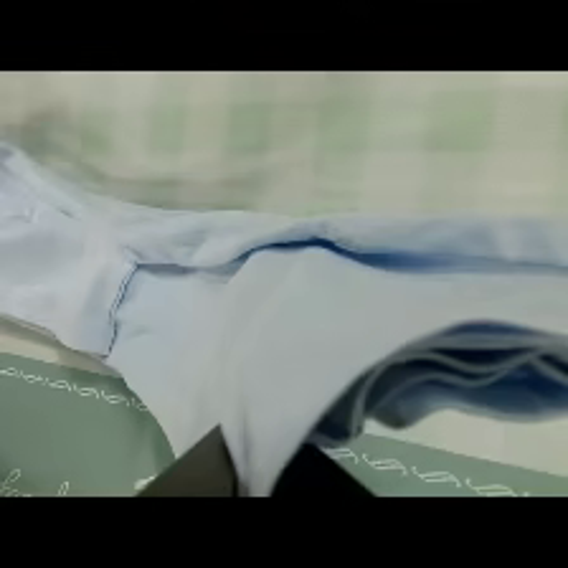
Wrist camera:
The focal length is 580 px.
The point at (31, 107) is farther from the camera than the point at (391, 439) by 16.2 cm.
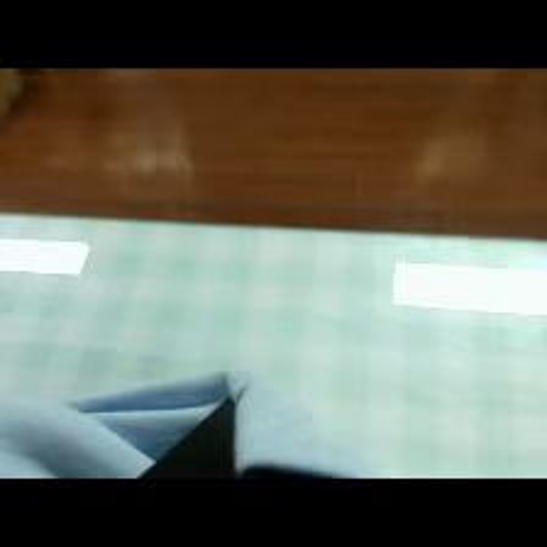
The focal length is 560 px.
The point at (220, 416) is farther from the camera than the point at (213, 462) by 3.8 cm.
